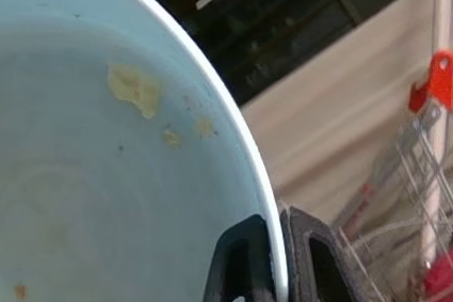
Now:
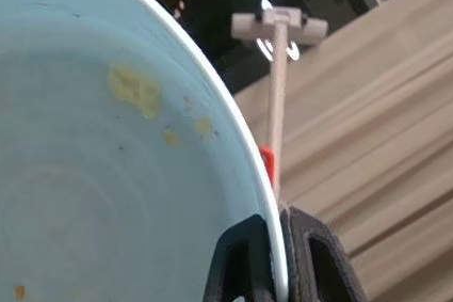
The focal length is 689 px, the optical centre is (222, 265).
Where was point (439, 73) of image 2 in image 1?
out of view
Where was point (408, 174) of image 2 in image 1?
out of view
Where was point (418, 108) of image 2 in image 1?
out of view
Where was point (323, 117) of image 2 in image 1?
out of view
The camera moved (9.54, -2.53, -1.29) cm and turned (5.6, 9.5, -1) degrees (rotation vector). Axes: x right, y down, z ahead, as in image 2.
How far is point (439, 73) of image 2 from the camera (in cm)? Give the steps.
Same point in image 1: out of view, so can't triangulate
Depth ~ 160.8 cm
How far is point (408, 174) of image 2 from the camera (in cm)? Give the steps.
Same point in image 1: out of view, so can't triangulate
Depth ~ 164.1 cm
